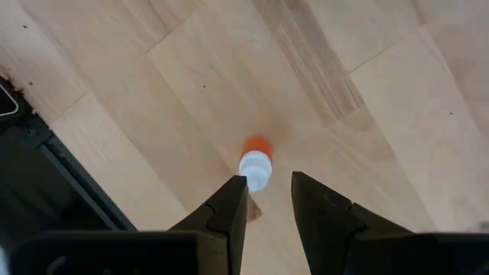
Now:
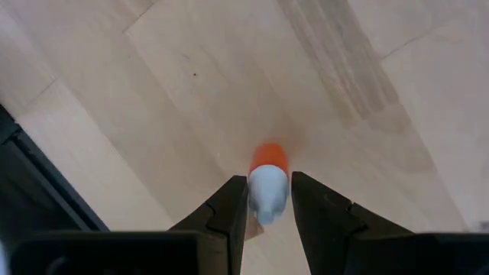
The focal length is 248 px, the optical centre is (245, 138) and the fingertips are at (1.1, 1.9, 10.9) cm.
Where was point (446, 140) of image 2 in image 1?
[403, 136]
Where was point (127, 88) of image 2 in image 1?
[147, 98]
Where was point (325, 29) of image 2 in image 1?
[305, 50]
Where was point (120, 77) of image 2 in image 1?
[141, 89]
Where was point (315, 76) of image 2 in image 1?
[299, 86]
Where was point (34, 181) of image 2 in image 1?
[63, 181]
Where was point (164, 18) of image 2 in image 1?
[180, 43]
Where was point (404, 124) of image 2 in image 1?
[370, 124]
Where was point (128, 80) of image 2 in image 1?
[148, 92]
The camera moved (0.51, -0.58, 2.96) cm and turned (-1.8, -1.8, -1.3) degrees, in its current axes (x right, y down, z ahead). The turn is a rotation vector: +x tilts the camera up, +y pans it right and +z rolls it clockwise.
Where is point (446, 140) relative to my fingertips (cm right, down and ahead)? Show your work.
Match in image 1: (403, 136)
Lens distortion: small
Corrected for the turn = (403, 136) rotated by (1.8, 1.8, 1.3) degrees = (414, 132)
Parallax in x = 414 − 446 = -32 px
Pixels from centre = 414 − 245 = 169 px
Depth = (focal length × move right − pixels from centre × move ahead) ÷ parallax = (248 × 0.51 − 169 × 2.96) ÷ (-32) = (126.48 − 500.24) ÷ (-32) = -373.76 ÷ (-32) = 11.7 cm
Right of the camera = (x − centre x) × depth ÷ focal length = (446 − 245) × 11.7 ÷ 248 = 9.5 cm
Down from the camera = (y − centre y) × depth ÷ focal length = (140 − 138) × 11.7 ÷ 248 = 0.1 cm
Offset = (right, down, depth) − fingertips = (9.5, 0.1, 11.7) − (1.1, 1.9, 10.9) = (8.4, -1.8, 0.8) cm
Would the fingertips close on that exact spot? no
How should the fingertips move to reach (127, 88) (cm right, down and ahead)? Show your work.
Match in image 1: (147, 98)
Lens distortion: small
Corrected for the turn = (147, 98) rotated by (1.8, 1.8, 1.3) degrees = (156, 88)
Parallax in x = 156 − 127 = 29 px
Pixels from centre = 156 − 245 = -89 px
Depth = (focal length × move right − pixels from centre × move ahead) ÷ parallax = (248 × 0.51 − (-89) × 2.96) ÷ 29 = (126.48 − (-263.44)) ÷ 29 = 389.92 ÷ 29 = 13.4 cm
Right of the camera = (x − centre x) × depth ÷ focal length = (127 − 245) × 13.4 ÷ 248 = -6.4 cm
Down from the camera = (y − centre y) × depth ÷ focal length = (88 − 138) × 13.4 ÷ 248 = -2.7 cm
Offset = (right, down, depth) − fingertips = (-6.4, -2.7, 13.4) − (1.1, 1.9, 10.9) = (-7.5, -4.6, 2.5) cm
Would the fingertips close on that exact spot? no
